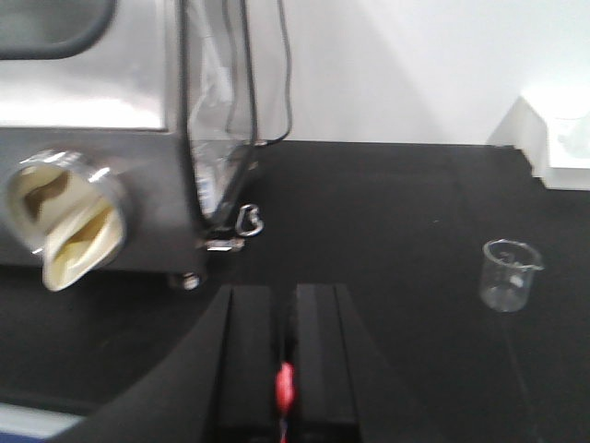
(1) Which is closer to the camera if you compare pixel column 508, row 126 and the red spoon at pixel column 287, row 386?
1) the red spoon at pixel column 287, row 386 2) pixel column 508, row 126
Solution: 1
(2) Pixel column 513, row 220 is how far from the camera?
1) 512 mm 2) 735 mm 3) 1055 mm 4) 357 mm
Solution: 2
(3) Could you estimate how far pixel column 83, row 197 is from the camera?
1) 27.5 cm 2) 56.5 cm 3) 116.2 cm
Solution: 2
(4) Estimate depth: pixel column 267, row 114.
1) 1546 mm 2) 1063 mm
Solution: 2
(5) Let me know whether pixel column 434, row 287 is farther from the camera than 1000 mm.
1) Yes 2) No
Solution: 2
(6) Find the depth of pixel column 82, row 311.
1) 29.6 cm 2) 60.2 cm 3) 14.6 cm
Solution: 2
